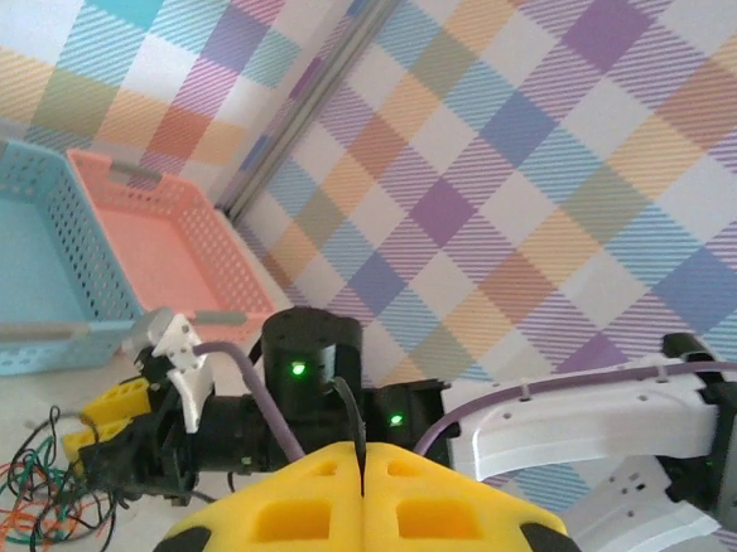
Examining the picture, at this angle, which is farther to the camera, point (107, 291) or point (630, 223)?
point (630, 223)

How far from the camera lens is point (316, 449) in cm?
34.0

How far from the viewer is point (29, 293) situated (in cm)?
53.0

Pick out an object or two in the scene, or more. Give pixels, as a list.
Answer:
- black strand [357,421]

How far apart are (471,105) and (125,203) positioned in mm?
565

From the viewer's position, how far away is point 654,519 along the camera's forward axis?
382 mm

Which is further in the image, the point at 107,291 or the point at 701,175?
the point at 701,175

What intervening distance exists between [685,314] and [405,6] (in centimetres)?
66.5

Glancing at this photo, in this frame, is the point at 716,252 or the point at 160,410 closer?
the point at 160,410

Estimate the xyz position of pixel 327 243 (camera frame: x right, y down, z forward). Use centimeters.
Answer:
(-7.9, -6.1, 95.2)

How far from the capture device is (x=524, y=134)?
0.777m

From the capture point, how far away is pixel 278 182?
3.293 feet

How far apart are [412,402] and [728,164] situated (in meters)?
0.581

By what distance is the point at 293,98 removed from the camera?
36.51 inches

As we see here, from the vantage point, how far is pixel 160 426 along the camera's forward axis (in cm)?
33.7

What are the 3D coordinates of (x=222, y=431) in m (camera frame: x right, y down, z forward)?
(-0.104, 0.111, 0.348)

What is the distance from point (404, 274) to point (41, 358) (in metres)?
0.570

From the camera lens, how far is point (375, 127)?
89.8cm
